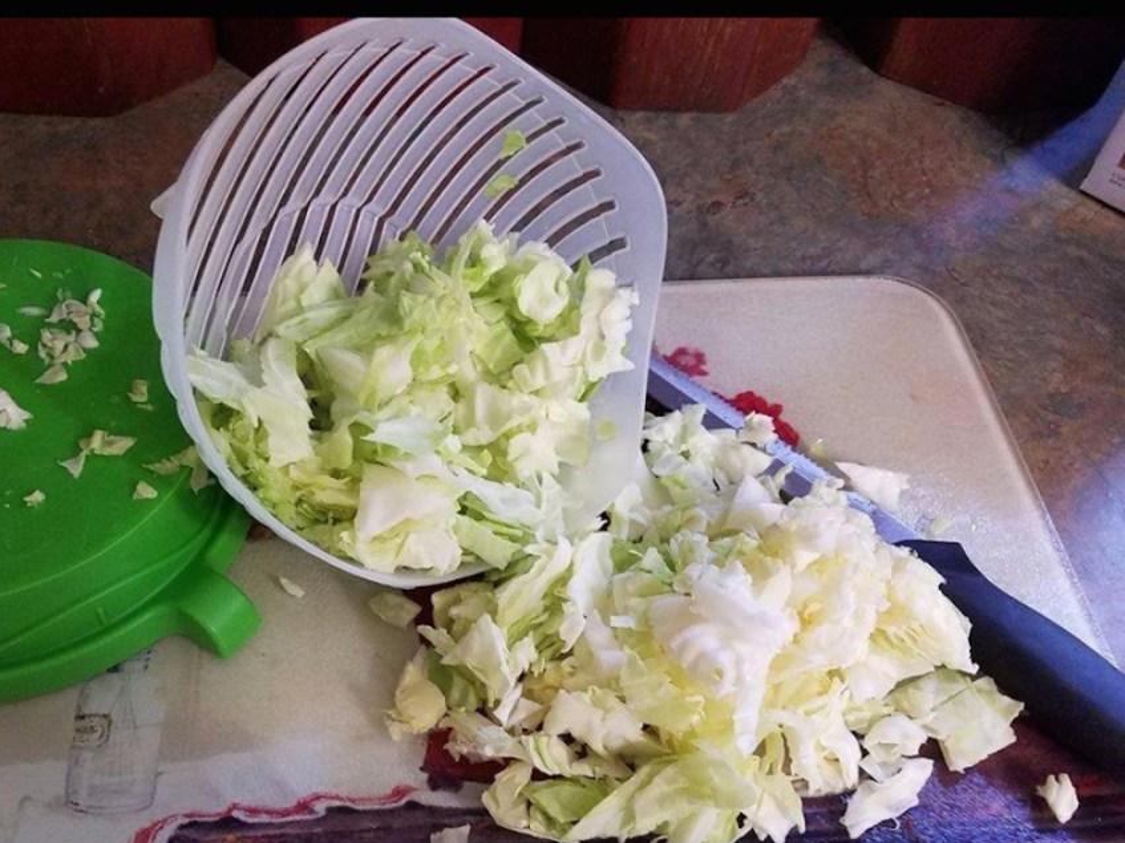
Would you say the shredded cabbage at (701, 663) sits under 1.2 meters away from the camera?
Yes
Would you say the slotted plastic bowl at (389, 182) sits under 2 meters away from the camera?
Yes
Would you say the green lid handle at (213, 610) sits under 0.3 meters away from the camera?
No
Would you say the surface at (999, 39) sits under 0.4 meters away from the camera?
No
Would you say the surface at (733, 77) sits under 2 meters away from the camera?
Yes
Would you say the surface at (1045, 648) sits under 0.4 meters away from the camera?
No
